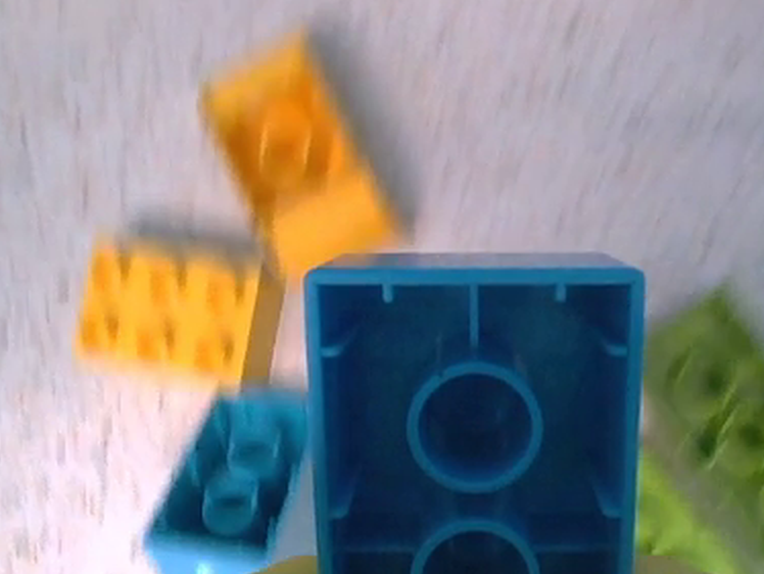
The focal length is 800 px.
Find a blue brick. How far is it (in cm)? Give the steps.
Location: (474, 558)
Edge pixels: (317, 519), (632, 519)
Size in the image = 632 - 317 = 315 px
Real size ~ 2.9 cm
Depth = focal length * real size / size in the image = 800 * 2.9 / 315 = 7.4 cm
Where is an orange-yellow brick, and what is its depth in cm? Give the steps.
Location: (315, 201)
Edge pixels: (242, 190), (350, 136)
Size in the image = sqrt((350 - 242)**2 + (190 - 136)**2) = 121 px
Real size ~ 3.1 cm
Depth = focal length * real size / size in the image = 800 * 3.1 / 121 = 20.5 cm
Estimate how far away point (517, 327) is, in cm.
7.9
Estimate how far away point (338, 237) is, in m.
0.202
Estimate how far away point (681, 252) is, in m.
0.208
